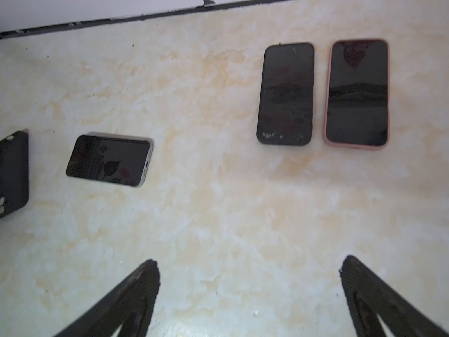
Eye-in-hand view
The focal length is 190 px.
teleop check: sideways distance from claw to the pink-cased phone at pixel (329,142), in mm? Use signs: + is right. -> +104
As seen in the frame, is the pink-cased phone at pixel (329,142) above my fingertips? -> yes
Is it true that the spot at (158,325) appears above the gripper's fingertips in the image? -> no
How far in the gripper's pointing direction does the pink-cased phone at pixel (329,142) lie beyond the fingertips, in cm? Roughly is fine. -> 16
